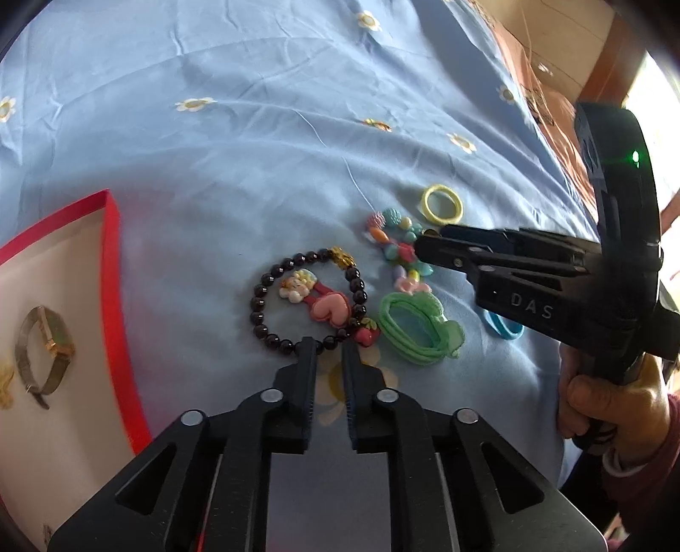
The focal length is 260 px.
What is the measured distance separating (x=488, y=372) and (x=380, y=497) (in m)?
0.10

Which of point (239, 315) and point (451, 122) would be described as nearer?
point (239, 315)

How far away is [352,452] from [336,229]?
0.13m

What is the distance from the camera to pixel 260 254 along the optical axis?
152 mm

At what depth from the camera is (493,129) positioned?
14.53 inches

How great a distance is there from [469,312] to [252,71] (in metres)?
0.35

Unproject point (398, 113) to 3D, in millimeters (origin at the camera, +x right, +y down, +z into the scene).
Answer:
(91, -217, 284)

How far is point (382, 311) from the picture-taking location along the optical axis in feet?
0.46

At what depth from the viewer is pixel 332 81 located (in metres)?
0.28

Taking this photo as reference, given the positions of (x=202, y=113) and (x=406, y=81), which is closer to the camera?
(x=202, y=113)

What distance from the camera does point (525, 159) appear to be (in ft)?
1.16

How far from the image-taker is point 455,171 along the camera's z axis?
21.5cm

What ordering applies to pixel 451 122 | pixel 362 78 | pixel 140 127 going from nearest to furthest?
pixel 140 127 < pixel 362 78 < pixel 451 122

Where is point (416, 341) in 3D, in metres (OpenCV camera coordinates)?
(0.049, 0.034, 0.137)

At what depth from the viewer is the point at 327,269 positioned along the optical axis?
6.14 inches

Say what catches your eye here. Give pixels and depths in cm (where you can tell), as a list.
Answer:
- red-rimmed box (114, 271): 12.1 cm
- black bead bracelet (259, 302)

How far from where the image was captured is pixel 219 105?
213 mm

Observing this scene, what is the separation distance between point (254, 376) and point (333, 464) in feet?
0.19
